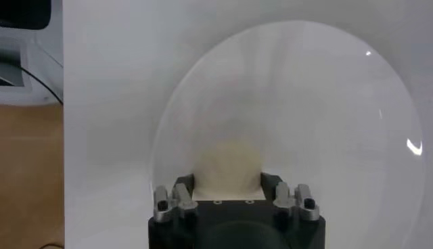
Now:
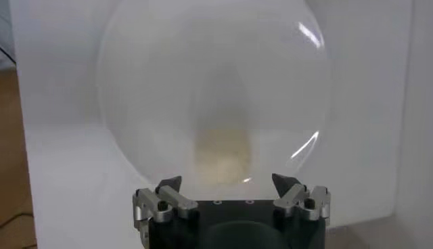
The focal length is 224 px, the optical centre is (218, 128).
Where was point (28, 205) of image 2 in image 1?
[56, 236]
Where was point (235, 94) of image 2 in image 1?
[304, 175]
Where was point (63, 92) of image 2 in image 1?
[109, 177]
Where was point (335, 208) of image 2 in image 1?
out of view
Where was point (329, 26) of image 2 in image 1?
[417, 89]
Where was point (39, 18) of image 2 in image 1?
[92, 96]
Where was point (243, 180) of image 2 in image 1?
out of view
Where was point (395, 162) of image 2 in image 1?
out of view
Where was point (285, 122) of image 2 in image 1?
[364, 208]
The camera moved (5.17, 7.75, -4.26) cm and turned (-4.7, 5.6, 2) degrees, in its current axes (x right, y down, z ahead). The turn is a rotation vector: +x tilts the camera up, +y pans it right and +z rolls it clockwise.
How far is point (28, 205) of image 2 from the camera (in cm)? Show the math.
In image 1: (56, 236)
Lens distortion: small
With the camera's turn undone = (56, 236) rotated by (4.7, -5.6, -2) degrees = (31, 228)
Disparity in y = 228 - 205 = 23 px
Pixels from centre = 228 - 128 = 100 px
Depth = (focal length * move down - pixels from centre * move ahead) / disparity = (224 * 7.75 - 100 * (-4.26)) / 23 = (1736 - (-426)) / 23 = 2162 / 23 = 94.0 cm
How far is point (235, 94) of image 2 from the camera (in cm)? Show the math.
In image 1: (304, 175)
Lens distortion: small
With the camera's turn undone = (304, 175) rotated by (4.7, -5.6, -2) degrees = (280, 152)
Disparity in y = 152 - 94 = 58 px
Pixels from centre = 152 - 128 = 24 px
Depth = (focal length * move down - pixels from centre * move ahead) / disparity = (224 * 7.75 - 24 * (-4.26)) / 58 = (1736 - (-102.24)) / 58 = 1838.24 / 58 = 31.7 cm
